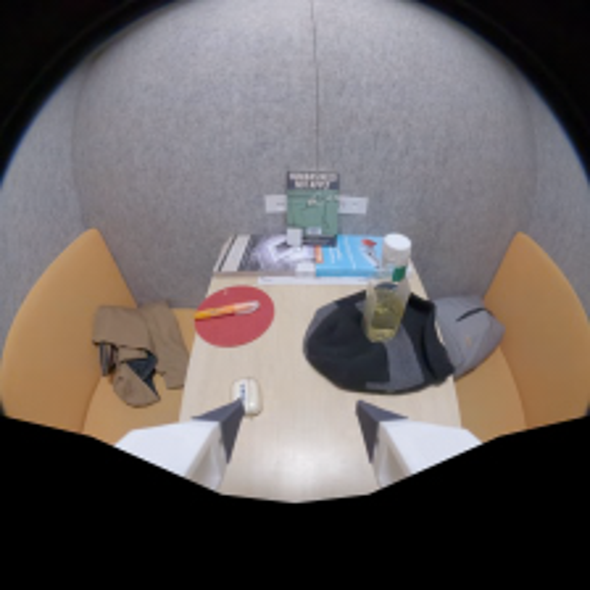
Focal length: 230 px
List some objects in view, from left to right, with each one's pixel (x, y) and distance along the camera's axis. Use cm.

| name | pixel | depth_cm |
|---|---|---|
| brown cloth | [127, 335] | 62.5 |
| red round mat | [246, 327] | 44.4 |
| white computer mouse | [248, 391] | 32.0 |
| orange pen | [248, 306] | 46.9 |
| green book | [312, 196] | 56.5 |
| blue magazine | [354, 254] | 59.1 |
| clear plastic bottle | [388, 291] | 31.3 |
| gray cap | [470, 330] | 55.6 |

